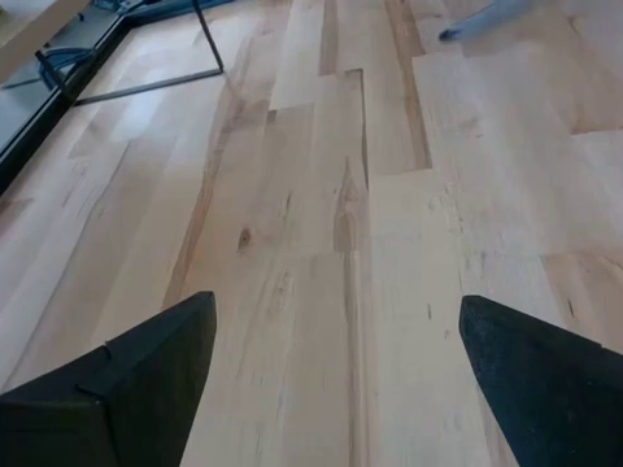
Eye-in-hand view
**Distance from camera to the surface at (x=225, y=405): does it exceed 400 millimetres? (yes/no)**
No.

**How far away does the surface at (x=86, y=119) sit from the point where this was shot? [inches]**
18.2 inches.

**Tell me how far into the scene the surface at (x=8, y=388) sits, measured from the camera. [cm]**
23.8 centimetres.

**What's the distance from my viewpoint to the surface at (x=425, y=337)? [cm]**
19.8 centimetres.

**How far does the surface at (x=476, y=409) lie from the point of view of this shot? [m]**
0.172 metres.

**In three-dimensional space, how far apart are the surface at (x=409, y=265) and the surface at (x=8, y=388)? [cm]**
24.1 centimetres.

